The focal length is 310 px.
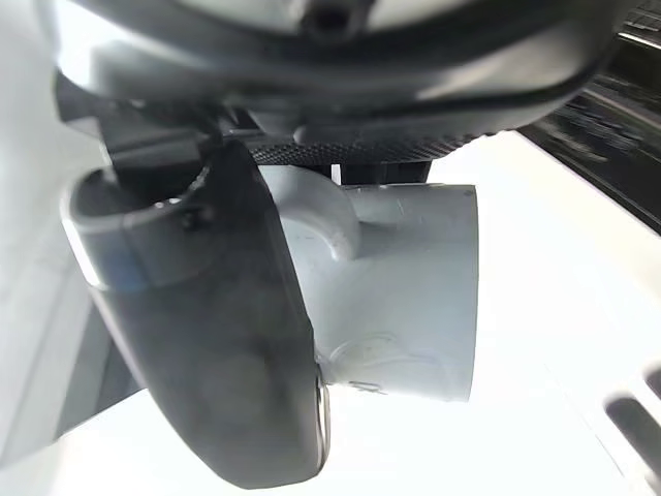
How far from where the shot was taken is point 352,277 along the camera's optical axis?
0.09 m

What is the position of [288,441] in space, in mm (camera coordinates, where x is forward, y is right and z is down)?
(71, -11, 43)

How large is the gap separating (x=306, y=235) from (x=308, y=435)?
0.164ft

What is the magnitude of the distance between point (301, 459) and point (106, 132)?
0.08 m

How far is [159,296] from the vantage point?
5.0cm

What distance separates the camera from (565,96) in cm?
5.3

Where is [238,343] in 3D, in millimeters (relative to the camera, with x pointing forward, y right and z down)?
(57, -18, 17)

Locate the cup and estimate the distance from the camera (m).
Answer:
(412, 289), 0.087 m

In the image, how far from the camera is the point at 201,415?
0.06m

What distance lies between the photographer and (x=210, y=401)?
6.1 centimetres

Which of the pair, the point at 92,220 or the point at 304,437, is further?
the point at 304,437

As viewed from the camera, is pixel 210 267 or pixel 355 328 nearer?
pixel 210 267

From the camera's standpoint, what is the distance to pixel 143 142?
0.05 m

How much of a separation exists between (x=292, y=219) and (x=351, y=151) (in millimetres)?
23

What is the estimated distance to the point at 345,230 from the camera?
8.8 cm

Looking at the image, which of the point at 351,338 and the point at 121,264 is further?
the point at 351,338

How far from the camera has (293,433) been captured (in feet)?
0.23

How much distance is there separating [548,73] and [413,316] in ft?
0.20
